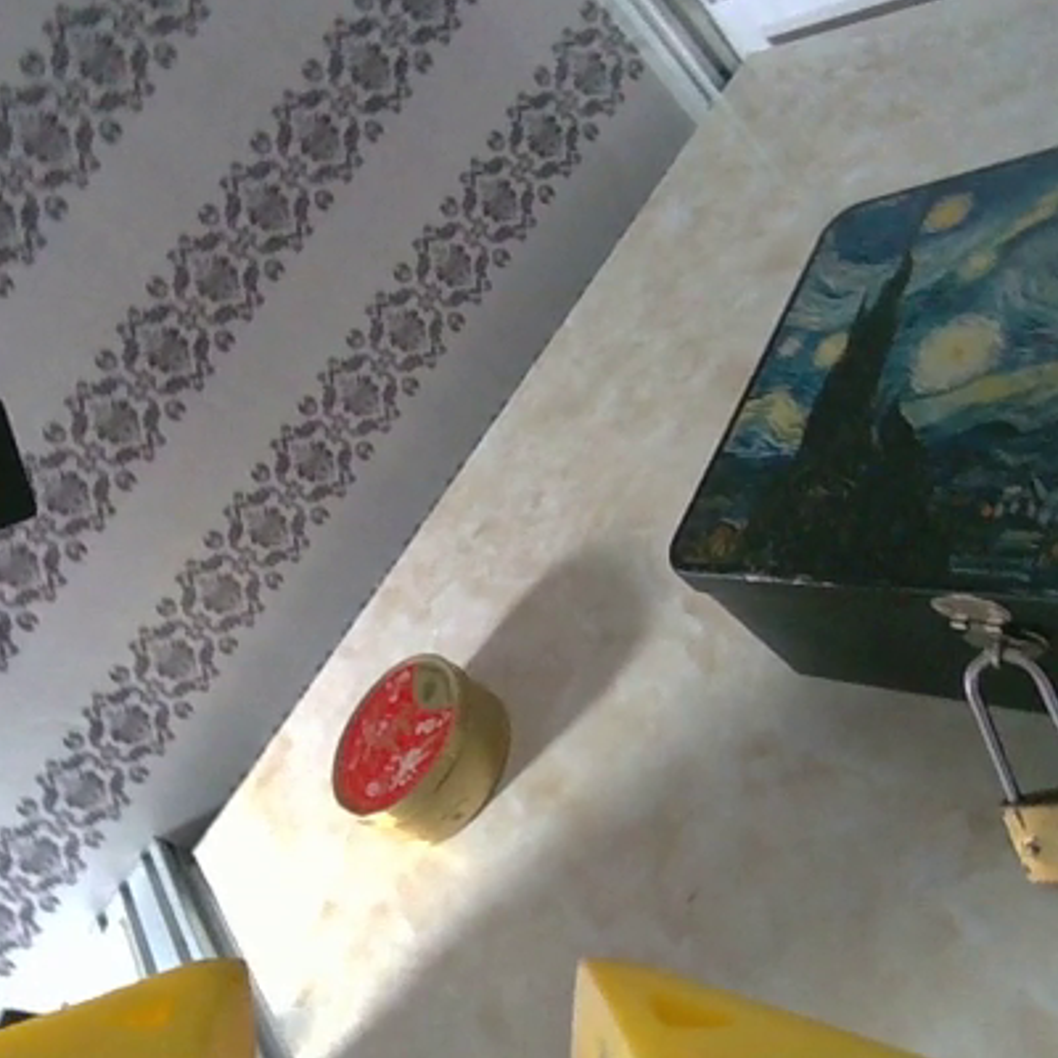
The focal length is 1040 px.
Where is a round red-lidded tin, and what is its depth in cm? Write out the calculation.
Position in the image: (421, 747)
Endpoints: (387, 824), (462, 673)
Span in the image = √((462 - 387)² + (824 - 673)²) = 169 px
Real span ≈ 8.7 cm
Depth = focal length · real span / span in the image = 1040 · 8.7 / 169 = 53.5 cm
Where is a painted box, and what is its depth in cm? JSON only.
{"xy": [998, 408], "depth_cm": 31.8}
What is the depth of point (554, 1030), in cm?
42.9
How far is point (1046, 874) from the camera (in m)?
0.309
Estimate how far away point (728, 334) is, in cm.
59.1
